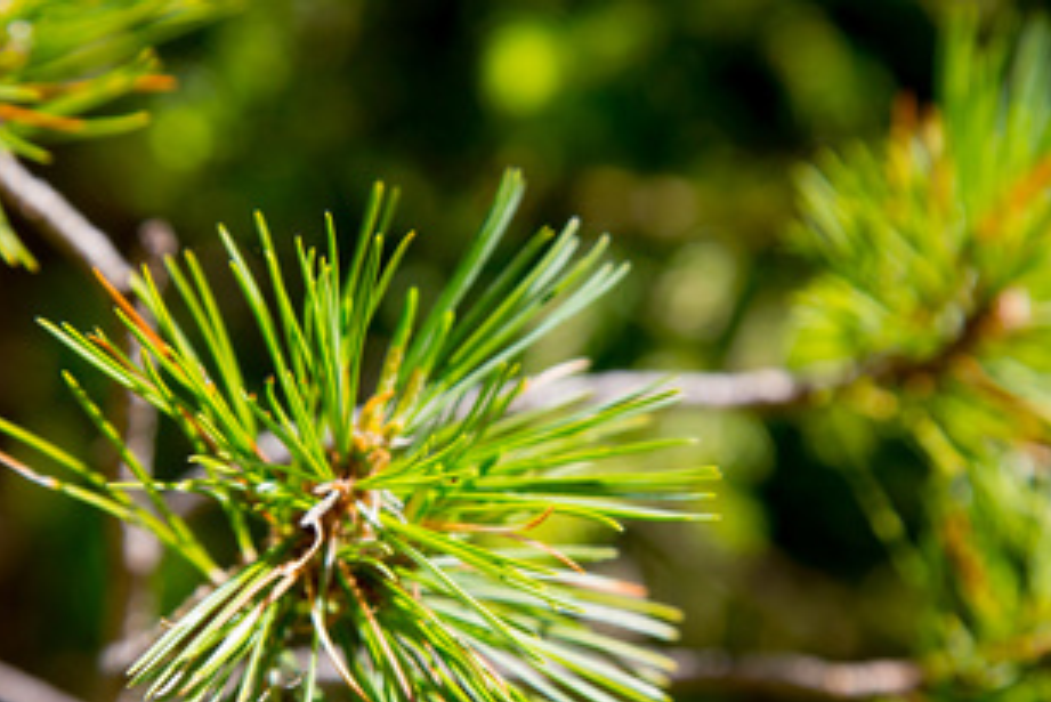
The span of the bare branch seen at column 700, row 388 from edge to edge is 0.2 in.
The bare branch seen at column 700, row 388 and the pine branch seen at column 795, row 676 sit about 1.9 in from each other.
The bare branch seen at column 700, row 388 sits 9.4 in from the camera.
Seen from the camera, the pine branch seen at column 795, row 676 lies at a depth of 9.9 in.
